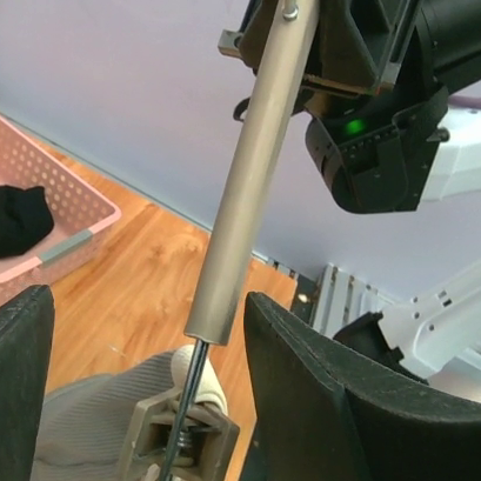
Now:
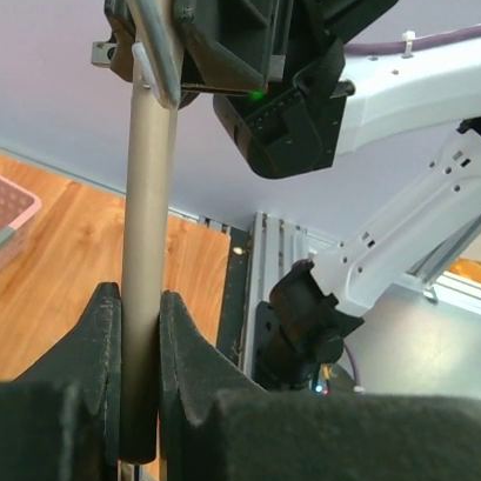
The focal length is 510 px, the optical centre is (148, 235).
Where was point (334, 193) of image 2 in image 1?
[411, 255]
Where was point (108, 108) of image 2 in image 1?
[197, 140]
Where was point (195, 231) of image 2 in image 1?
[263, 270]
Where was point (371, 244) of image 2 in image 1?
[447, 303]
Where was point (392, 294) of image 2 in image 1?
[460, 373]
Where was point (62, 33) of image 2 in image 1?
[166, 64]
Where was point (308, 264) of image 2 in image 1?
[377, 315]
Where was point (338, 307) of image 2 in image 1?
[402, 362]
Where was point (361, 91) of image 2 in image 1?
[455, 139]
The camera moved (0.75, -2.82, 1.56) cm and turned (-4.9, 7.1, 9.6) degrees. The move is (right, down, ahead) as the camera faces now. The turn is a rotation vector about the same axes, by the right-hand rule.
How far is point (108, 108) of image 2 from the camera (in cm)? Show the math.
Same point in image 1: (197, 140)
Lens distortion: small
With the camera's turn undone = (197, 140) rotated by (4.9, -7.1, -9.6) degrees = (114, 93)
Shift in y = 93 − 108 = -15 px
Pixels from centre = 93 − 235 = -142 px
Depth = (focal length × move down − pixels from centre × move ahead) ÷ shift = (510 × (-2.82) − (-142) × 1.56) ÷ (-15) = (-1438.2 − (-221.52)) ÷ (-15) = -1216.68 ÷ (-15) = 81.1 cm
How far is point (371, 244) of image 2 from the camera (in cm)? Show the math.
Same point in image 1: (447, 303)
Lens distortion: small
With the camera's turn undone = (447, 303) rotated by (4.9, -7.1, -9.6) degrees = (370, 214)
Shift in y = 214 − 244 = -30 px
Pixels from centre = 214 − 235 = -21 px
Depth = (focal length × move down − pixels from centre × move ahead) ÷ shift = (510 × (-2.82) − (-21) × 1.56) ÷ (-30) = (-1438.2 − (-32.76)) ÷ (-30) = -1405.44 ÷ (-30) = 46.8 cm
